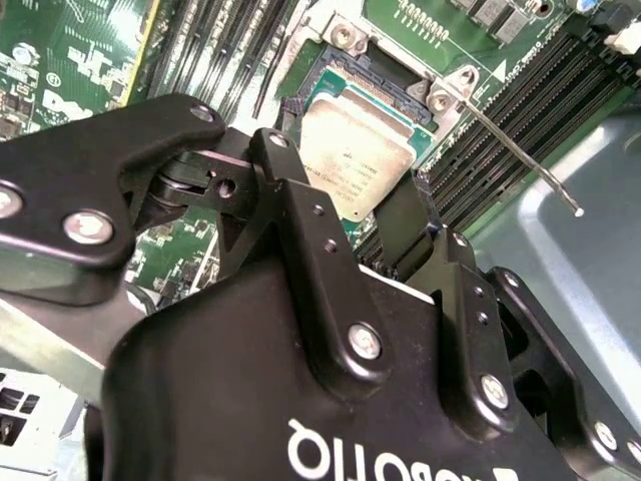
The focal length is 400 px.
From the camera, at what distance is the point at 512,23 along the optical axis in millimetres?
138

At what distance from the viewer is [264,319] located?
0.227ft

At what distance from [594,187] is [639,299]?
0.05 meters

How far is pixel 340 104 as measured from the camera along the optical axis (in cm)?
13.7

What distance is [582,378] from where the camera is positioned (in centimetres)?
9.8

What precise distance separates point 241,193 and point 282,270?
0.04 m

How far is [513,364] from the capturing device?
0.11 metres

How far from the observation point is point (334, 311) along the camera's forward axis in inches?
2.69

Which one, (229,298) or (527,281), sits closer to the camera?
(229,298)

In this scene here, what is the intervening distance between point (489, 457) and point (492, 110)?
135 millimetres

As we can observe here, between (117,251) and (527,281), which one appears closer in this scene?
(117,251)

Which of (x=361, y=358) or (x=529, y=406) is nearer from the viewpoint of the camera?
(x=361, y=358)

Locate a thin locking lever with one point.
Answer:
(521, 150)

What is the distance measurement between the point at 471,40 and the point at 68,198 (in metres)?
0.14

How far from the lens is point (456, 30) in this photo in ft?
0.47

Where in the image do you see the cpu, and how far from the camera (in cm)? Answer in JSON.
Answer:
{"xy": [353, 150], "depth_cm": 14.5}

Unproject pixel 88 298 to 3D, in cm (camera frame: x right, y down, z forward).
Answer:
(-3.6, 0.9, 6.2)

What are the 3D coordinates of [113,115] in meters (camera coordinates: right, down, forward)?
(-0.044, -0.027, 0.085)

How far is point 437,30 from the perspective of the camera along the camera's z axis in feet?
0.47
